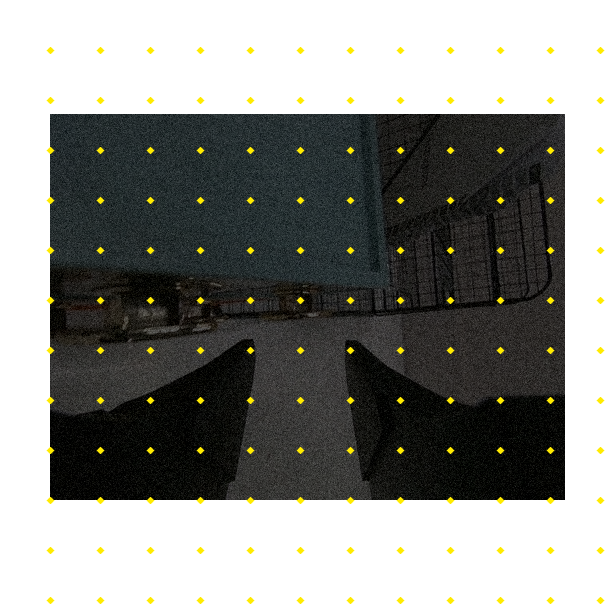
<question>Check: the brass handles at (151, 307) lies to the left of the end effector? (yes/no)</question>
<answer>yes</answer>
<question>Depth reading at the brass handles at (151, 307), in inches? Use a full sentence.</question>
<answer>The brass handles at (151, 307) appears at a camera distance of 3.2 in.</answer>
